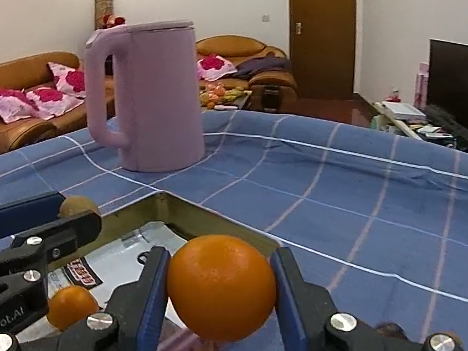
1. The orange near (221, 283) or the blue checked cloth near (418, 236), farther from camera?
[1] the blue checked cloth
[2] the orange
[1]
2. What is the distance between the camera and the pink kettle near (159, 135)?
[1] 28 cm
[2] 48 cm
[2]
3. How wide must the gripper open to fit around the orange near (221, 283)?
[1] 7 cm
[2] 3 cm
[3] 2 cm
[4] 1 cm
[2]
